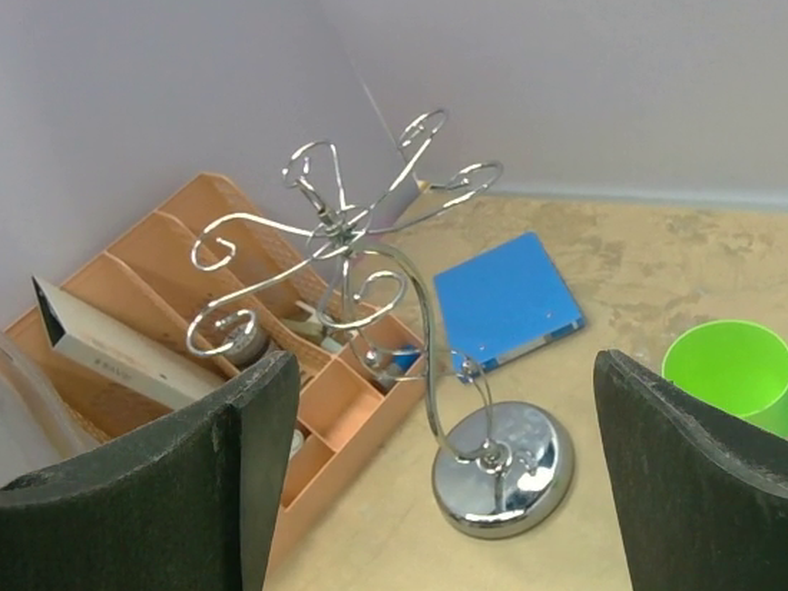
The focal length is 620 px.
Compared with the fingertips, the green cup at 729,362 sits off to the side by 20 cm to the right.
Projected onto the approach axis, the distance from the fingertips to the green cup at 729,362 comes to 16 cm.
